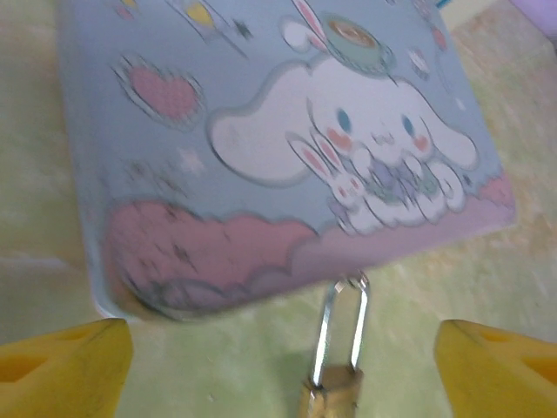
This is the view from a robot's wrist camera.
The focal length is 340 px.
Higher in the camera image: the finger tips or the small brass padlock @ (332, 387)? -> the finger tips
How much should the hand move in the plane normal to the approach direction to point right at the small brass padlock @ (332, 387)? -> 2.0 cm right, 5.7 cm down
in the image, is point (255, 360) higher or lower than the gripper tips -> lower
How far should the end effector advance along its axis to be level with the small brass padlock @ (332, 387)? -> around 1.6 cm
